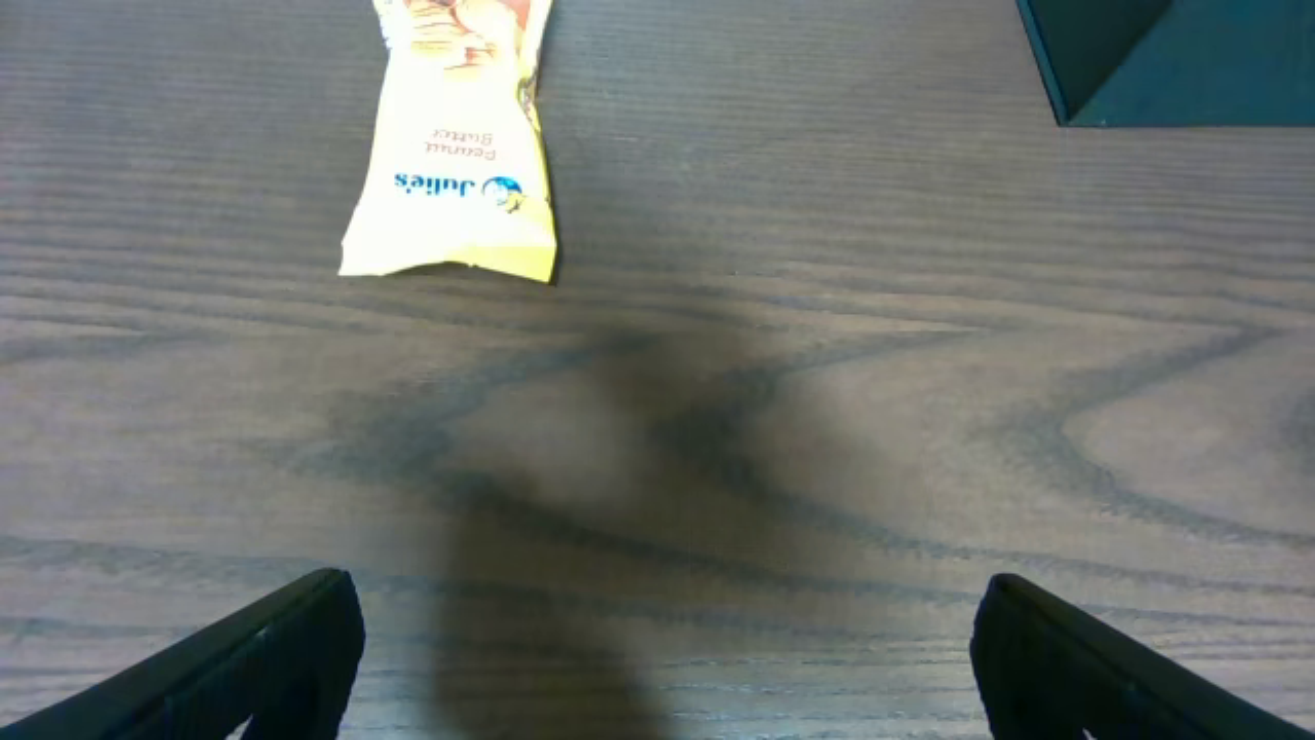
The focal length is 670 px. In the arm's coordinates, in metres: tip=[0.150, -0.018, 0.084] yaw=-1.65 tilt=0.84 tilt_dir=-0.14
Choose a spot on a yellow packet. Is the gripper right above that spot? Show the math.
Yellow packet: pixel (455, 206)
Where the gripper would land: (632, 621)
Gap right in the picture ≈ -0.059 m
Gap up in the picture ≈ 0.119 m
Picture right, in the arm's axes = (cos(yaw), sin(yaw)) = (cos(-1.65), sin(-1.65)) = (-0.079, -0.997)
Picture up, in the arm's axes = (-sin(yaw), cos(yaw)) = (0.997, -0.079)
Move = gap right × picture right + gap up × picture up = -0.059 × (-0.079, -0.997) + 0.119 × (0.997, -0.079) = (0.123, 0.049) m
New position = tip + move = (0.150, -0.018) + (0.123, 0.049) = (0.273, 0.031) m
Length of the move = √(0.123² + 0.049²) = 0.132 m
Lined up (within 0.02 m)? 0.132 ≥ 0.02, so no
